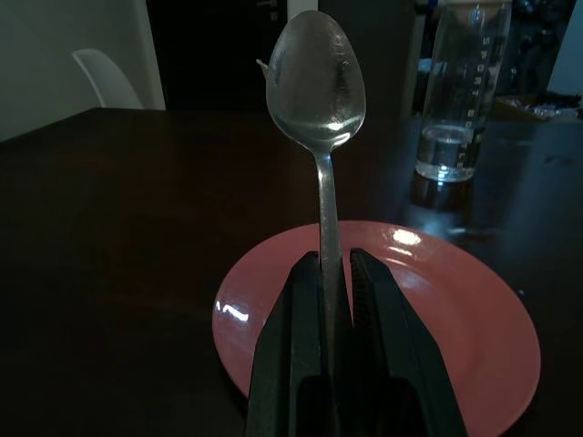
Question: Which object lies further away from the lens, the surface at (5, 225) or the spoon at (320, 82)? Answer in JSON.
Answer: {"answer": "surface at (5, 225)"}

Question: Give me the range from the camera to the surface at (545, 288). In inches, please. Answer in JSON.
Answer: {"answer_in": 10.9}

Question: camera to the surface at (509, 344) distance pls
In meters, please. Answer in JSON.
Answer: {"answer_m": 0.211}

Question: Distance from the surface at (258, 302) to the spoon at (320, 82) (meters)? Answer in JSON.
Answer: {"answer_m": 0.167}

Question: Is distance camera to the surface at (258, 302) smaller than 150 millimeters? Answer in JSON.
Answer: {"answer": false}

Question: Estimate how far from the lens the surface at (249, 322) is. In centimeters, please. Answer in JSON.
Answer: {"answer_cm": 23.8}

